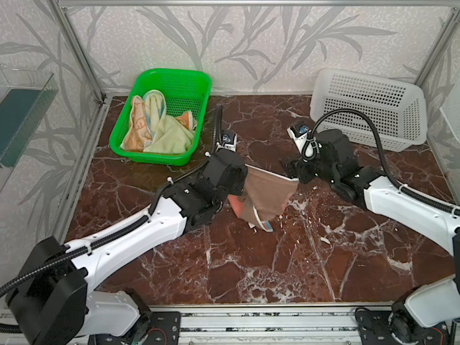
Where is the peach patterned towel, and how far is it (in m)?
(138, 136), 1.033 m
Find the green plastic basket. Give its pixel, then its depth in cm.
(188, 90), 115.4 cm
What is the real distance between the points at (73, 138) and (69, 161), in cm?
8.3
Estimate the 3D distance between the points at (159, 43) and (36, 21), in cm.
35.2
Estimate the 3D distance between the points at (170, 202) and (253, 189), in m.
0.31
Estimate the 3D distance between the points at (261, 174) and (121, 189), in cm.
45.0
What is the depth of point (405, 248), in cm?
88.0
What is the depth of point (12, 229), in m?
0.82
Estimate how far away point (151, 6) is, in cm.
101.3
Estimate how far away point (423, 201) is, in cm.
53.4
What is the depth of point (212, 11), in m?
1.03
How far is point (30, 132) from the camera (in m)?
0.71
